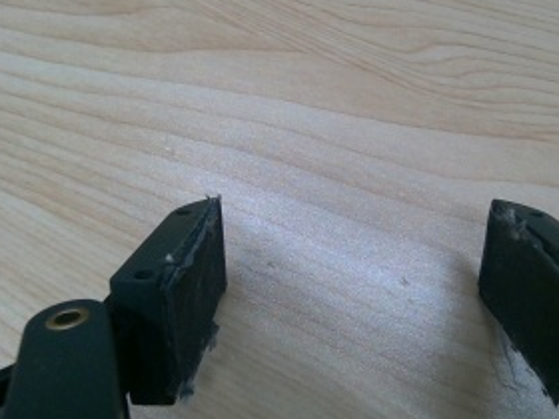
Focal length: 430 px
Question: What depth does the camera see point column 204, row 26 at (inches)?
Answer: 6.0 inches

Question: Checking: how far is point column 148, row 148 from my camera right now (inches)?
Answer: 5.0 inches

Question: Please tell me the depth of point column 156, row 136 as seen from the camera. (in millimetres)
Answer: 130 millimetres

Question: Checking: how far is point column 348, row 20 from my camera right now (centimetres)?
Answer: 15.0 centimetres

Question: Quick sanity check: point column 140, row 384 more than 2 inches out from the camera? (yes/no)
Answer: yes

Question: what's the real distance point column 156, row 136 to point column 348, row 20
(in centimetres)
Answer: 7.7 centimetres

